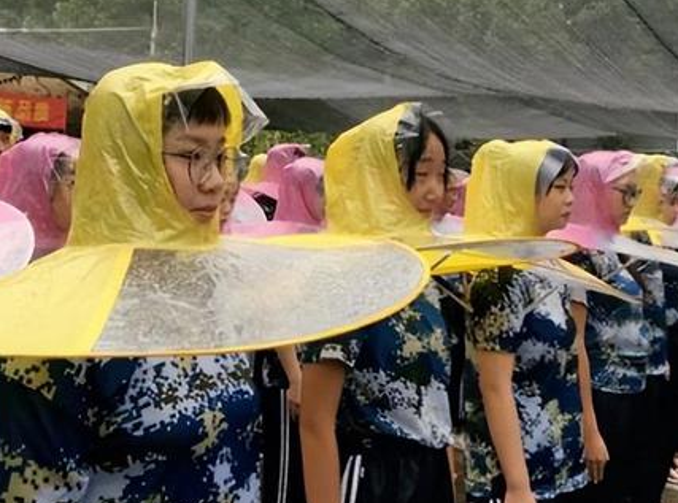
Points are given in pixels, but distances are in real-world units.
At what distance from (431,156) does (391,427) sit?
67 centimetres

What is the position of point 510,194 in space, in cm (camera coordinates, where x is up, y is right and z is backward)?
(16, 47, -291)

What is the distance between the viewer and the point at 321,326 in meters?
1.17

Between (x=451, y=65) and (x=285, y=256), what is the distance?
18.2 ft

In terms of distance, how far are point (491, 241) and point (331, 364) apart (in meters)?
0.45

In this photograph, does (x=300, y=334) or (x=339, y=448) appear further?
(x=339, y=448)

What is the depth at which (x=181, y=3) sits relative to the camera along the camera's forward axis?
5.64 metres

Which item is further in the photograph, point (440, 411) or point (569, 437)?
point (569, 437)

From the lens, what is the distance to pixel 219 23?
612 cm

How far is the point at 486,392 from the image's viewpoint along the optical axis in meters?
2.54

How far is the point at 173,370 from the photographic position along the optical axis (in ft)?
4.71

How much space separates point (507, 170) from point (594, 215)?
87cm

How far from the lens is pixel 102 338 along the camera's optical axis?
3.69 ft

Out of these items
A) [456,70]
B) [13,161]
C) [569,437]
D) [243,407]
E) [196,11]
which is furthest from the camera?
[456,70]

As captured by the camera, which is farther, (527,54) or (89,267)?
(527,54)

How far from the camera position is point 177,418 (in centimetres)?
141

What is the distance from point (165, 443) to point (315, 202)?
2.98 meters

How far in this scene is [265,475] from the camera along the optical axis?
4039mm

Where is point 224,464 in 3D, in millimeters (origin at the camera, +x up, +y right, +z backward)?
(-302, -163, -1490)

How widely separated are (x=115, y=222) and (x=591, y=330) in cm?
247

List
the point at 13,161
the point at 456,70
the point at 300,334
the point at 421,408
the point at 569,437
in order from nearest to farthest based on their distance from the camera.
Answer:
the point at 300,334 < the point at 421,408 < the point at 569,437 < the point at 13,161 < the point at 456,70

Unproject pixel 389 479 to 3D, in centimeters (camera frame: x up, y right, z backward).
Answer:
(-48, 11, -222)

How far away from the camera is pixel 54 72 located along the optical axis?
6.92m
